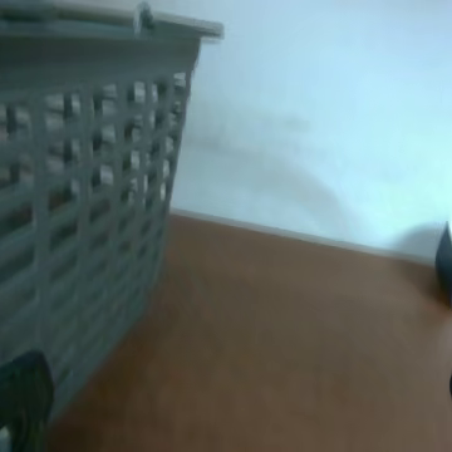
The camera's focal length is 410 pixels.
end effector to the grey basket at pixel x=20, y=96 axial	3.8 inches.
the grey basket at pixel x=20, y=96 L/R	Left.
